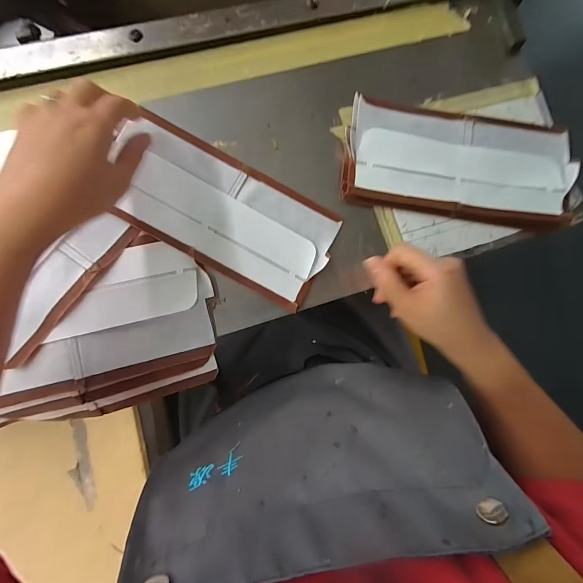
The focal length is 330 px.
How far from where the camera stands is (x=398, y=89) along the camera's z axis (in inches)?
13.59

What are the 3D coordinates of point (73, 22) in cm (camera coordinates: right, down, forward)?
(-31.1, -38.4, 46.4)

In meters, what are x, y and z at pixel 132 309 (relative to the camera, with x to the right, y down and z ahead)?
(-0.144, 0.016, 0.302)

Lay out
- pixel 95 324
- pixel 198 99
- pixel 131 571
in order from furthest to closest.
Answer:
pixel 198 99, pixel 95 324, pixel 131 571

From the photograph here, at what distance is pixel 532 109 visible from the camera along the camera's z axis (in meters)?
0.358

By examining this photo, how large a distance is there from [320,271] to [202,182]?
0.144m

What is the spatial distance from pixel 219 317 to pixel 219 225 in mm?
88

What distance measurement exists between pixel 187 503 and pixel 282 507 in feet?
0.205

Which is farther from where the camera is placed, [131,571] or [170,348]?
[170,348]

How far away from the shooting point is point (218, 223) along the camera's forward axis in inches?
12.48

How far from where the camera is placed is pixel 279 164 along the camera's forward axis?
0.331m

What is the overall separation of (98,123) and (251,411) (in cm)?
23.9

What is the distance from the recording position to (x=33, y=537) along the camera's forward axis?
411 millimetres

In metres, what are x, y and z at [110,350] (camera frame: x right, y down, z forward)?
(-0.163, 0.053, 0.300)

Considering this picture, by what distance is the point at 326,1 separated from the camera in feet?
1.095

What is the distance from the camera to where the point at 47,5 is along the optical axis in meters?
0.430

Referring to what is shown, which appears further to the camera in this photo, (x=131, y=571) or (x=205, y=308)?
(x=205, y=308)

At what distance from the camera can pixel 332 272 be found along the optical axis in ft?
1.074

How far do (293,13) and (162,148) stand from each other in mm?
194

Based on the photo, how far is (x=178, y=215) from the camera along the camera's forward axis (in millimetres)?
313

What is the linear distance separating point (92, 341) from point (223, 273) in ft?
0.430

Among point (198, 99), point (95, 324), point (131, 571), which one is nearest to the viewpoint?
point (131, 571)
